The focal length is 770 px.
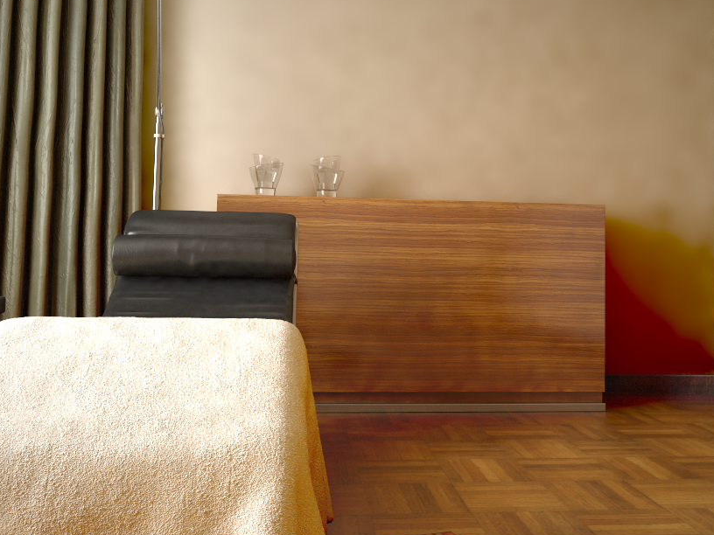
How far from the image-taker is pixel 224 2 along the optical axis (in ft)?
11.9

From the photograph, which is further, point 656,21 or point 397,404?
point 656,21

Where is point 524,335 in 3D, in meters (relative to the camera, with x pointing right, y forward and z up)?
(0.72, 3.32, -0.29)

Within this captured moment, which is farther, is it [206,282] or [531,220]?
[531,220]

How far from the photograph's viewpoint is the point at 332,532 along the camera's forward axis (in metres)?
1.86

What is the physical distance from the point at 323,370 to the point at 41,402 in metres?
2.05

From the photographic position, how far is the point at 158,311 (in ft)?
7.79

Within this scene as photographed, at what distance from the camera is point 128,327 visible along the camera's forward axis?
4.94 feet

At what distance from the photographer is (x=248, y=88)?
365cm

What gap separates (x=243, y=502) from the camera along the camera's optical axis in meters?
1.13

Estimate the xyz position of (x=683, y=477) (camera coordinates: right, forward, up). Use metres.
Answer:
(0.99, 2.34, -0.63)

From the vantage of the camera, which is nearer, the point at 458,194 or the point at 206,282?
the point at 206,282

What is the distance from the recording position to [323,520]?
158 centimetres

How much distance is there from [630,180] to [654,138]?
250 mm

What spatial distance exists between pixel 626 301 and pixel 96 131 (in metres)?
2.59

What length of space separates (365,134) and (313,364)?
45.4 inches

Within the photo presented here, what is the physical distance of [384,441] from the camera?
2.76 meters

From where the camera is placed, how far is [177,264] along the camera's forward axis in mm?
2452

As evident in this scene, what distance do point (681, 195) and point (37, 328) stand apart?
327 centimetres

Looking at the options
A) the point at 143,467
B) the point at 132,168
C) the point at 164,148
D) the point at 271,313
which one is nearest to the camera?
the point at 143,467

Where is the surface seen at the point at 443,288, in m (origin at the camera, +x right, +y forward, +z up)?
(0.37, 3.29, -0.09)

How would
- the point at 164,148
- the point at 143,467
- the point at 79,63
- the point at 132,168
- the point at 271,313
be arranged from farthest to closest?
the point at 164,148, the point at 132,168, the point at 79,63, the point at 271,313, the point at 143,467

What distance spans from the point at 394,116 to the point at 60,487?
2.85 meters
